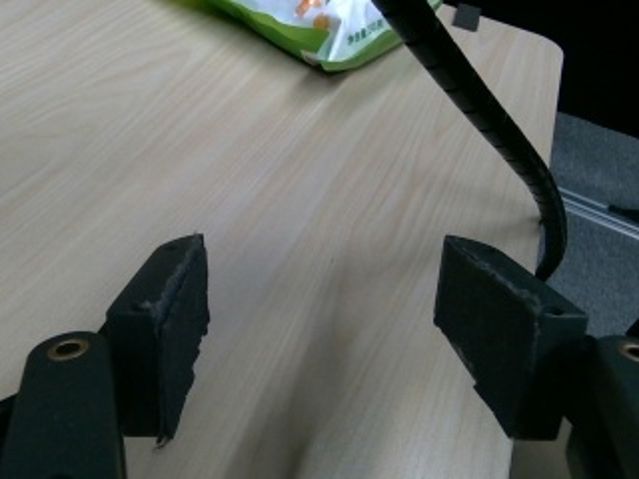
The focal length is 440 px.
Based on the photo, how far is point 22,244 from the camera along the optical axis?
170 mm

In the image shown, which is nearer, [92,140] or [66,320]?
[66,320]

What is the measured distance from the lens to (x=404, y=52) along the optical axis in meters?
0.325

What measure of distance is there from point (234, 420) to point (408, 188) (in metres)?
0.145

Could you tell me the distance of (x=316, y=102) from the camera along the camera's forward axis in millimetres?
267

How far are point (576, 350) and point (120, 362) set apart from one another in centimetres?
7.3

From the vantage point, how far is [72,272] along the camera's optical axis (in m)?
0.167

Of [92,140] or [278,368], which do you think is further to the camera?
[92,140]

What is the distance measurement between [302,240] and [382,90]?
0.464 feet

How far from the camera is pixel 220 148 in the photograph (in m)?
0.226

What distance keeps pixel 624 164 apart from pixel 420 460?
1.559 metres

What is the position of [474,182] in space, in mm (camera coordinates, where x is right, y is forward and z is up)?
(84, 245, 31)

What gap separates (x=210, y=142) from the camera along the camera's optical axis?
228mm

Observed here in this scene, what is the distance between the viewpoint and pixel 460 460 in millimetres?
151

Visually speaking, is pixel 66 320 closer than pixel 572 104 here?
Yes

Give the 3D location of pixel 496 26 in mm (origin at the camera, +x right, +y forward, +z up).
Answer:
(150, 381, 182)

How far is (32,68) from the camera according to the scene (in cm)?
24.1

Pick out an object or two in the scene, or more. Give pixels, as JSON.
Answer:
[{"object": "black cable", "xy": [502, 130]}]
